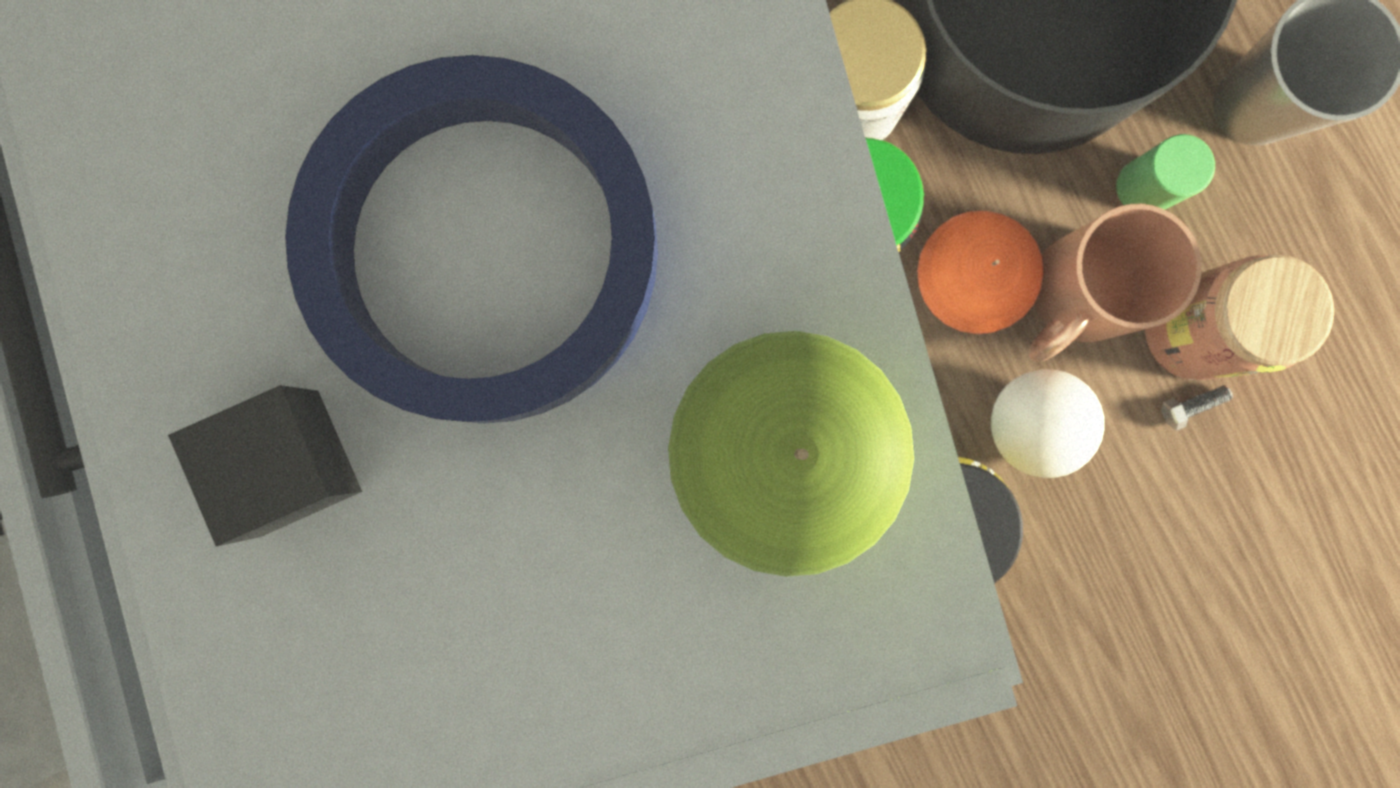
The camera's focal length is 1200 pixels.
Where along the depth axis is the point at x=630, y=309, counting from the camera?
Answer:
0.322 m.
If you measured straight from the point at x=745, y=270 to the cube at x=264, y=464 with a ruler, what would you get?
Answer:
0.142 m.
Which one is less deep in the scene, the ball at x=1047, y=423 or the cube at x=264, y=464?
Answer:
The cube.
Could you estimate how far the cup at x=1316, y=67 is from the camera?
Answer:
0.814 m.
Is the cylinder at x=1167, y=173 nearer to the point the photo was taken from than the point at x=823, y=176? Return a boolean.
Answer:
False
Give the depth of the point at x=729, y=569 relative to the camera.
Answer:
0.343 m.
does the camera sit more than 0.6 m from the point at x=547, y=520
Return a boolean.
Answer:
False
